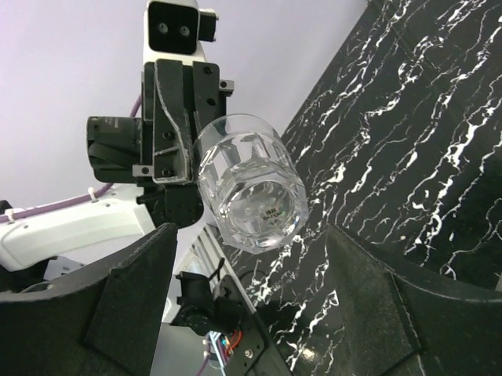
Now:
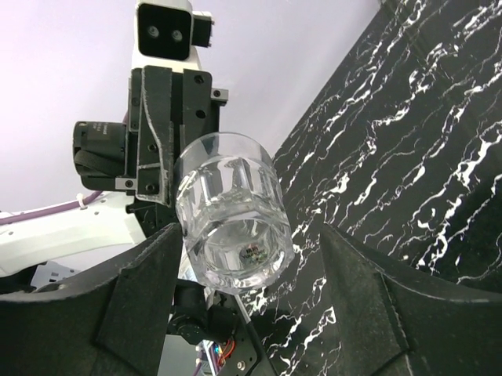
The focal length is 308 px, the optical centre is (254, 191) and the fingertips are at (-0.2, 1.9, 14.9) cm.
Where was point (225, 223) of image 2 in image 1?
[247, 185]
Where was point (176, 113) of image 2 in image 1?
[189, 102]
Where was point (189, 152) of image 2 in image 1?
[206, 133]
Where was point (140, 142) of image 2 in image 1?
[155, 131]
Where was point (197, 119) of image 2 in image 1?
[208, 106]
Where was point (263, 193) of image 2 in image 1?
[278, 161]
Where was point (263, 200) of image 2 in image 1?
[280, 166]
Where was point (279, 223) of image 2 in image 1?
[296, 184]
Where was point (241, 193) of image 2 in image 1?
[259, 161]
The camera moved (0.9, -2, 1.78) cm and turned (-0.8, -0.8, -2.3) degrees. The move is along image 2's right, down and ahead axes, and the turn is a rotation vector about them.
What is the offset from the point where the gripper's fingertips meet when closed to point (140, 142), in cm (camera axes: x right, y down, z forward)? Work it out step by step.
Match in image 1: (155, 131)
Lens distortion: small
Without the rotation = (155, 131) rotated by (0.8, 0.8, 2.3) degrees = (162, 123)
Shift in x = 162 − 140 = 22 px
Pixels from centre = 162 − 254 = -92 px
Depth = (focal length × move right − pixels from centre × move ahead) / shift = (308 × 0.9 − (-92) × 1.78) / 22 = (277.2 − (-163.76)) / 22 = 440.96 / 22 = 20.0 cm
Right of the camera = (x − centre x) × depth / focal length = (140 − 254) × 20.0 / 308 = -7.4 cm
Down from the camera = (y − centre y) × depth / focal length = (142 − 191) × 20.0 / 308 = -3.2 cm
Offset = (right, down, depth) − fingertips = (-7.4, -3.2, 20.0) − (-0.2, 1.9, 14.9) = (-7.2, -5.1, 5.1) cm
Would closing now pinch that exact spot? no
